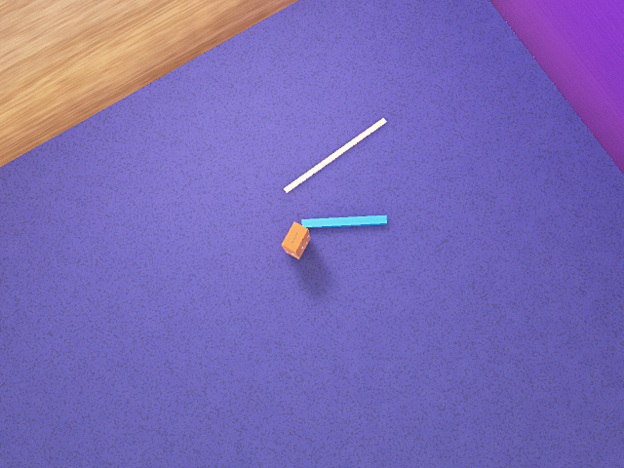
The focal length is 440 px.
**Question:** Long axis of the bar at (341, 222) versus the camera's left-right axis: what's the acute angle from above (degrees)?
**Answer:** About 3 deg.

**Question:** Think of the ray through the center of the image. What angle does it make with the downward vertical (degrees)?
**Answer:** About 10 deg.

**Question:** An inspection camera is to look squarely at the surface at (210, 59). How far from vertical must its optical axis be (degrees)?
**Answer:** About 0 deg.

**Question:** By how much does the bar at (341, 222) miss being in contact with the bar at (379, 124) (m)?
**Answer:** About 0.056 m.

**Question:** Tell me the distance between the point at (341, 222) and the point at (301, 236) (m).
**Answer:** About 0.107 m.

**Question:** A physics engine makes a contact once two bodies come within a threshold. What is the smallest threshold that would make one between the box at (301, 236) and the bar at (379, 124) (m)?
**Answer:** About 0.071 m.

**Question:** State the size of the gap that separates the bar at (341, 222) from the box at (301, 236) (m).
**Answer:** About 0.008 m.

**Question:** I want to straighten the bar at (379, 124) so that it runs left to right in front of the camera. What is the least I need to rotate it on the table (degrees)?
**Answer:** About 36 deg.

